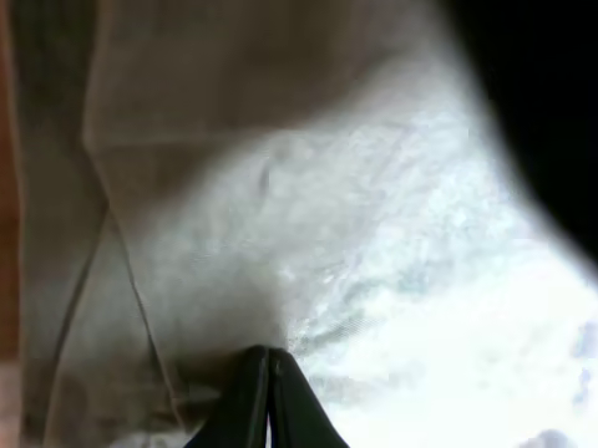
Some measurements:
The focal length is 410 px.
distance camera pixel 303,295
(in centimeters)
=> I'd estimate 9.6 cm.
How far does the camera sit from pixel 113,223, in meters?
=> It's roughly 0.078 m from the lens.
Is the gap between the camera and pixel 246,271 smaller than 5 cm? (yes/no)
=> No.
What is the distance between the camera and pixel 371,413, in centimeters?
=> The camera is 11.2 cm from pixel 371,413.
